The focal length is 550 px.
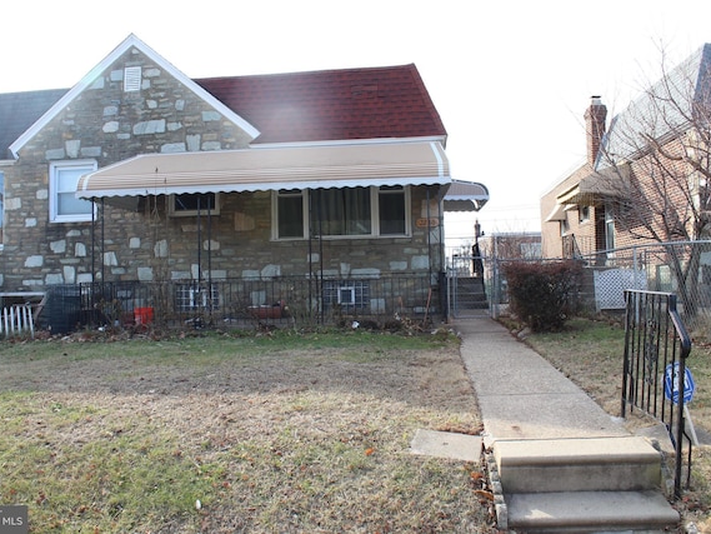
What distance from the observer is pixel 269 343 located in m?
9.11

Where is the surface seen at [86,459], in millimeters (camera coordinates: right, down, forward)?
(-2013, 1441, 4081)

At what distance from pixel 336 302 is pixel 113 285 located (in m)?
4.73

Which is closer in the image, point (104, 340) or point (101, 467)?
point (101, 467)

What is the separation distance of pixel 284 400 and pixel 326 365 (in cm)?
168

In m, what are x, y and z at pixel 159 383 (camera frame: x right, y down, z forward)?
(-2.20, 1.30, 6.12)

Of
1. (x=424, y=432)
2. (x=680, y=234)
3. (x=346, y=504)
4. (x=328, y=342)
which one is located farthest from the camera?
(x=680, y=234)

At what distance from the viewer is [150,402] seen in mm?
5328

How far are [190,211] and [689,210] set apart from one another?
10.4 m

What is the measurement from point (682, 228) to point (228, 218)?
29.8 ft

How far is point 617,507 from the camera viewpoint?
11.7ft

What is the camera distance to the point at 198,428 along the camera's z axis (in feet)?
15.0

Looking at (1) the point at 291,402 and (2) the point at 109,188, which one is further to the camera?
(2) the point at 109,188

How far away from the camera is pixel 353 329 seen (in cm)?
1025

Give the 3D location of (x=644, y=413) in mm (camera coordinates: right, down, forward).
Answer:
(2393, 1213, 4643)

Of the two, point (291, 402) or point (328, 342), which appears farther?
point (328, 342)

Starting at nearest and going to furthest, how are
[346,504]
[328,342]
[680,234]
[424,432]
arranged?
[346,504] < [424,432] < [328,342] < [680,234]

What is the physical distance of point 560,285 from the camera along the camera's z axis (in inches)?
367

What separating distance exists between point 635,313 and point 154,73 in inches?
459

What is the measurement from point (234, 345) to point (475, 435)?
17.3 feet

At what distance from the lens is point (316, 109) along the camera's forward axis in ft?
44.3

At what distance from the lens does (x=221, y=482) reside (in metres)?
3.78

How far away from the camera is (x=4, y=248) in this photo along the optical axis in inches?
509
